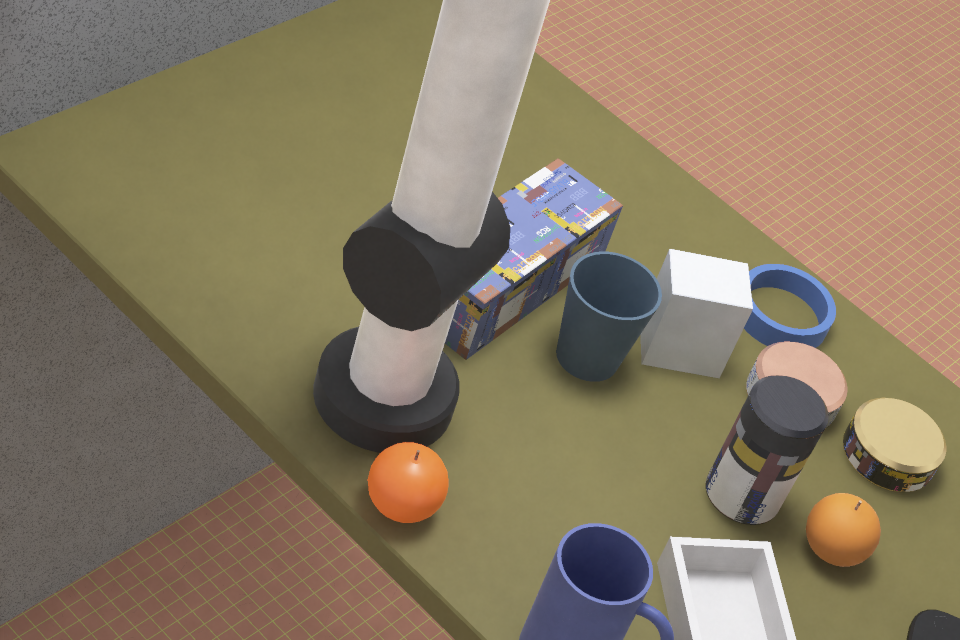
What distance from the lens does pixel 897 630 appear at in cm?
146.8

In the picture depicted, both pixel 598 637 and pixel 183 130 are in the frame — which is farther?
pixel 183 130

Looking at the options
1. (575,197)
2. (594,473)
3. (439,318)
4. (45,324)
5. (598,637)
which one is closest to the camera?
(598,637)

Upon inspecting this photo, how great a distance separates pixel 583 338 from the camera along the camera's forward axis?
5.058ft

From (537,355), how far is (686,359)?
0.438 ft

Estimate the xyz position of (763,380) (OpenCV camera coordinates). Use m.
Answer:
(0.228, 0.049, 1.456)

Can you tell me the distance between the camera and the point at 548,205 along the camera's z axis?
5.312 ft

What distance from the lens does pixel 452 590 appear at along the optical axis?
139.4cm

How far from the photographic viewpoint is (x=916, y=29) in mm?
3628

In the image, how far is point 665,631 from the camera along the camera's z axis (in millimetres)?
1299

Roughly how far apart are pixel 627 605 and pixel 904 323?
1.831 meters

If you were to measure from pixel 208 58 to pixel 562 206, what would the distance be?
399 millimetres

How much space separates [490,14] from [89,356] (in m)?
0.927

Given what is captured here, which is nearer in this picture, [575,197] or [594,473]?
[594,473]

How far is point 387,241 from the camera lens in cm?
133.2

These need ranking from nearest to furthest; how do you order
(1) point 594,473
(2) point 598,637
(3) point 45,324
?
(2) point 598,637
(1) point 594,473
(3) point 45,324

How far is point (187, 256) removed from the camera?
5.167ft

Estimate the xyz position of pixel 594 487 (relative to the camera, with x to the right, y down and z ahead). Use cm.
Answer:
(9.5, 13.9, 149.9)

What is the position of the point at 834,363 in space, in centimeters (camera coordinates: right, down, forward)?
(31.7, 3.9, 161.8)

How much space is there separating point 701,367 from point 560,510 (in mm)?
221

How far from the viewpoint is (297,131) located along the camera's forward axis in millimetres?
1722

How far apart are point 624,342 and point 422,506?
0.254m

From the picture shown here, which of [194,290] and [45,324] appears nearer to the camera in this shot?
[194,290]
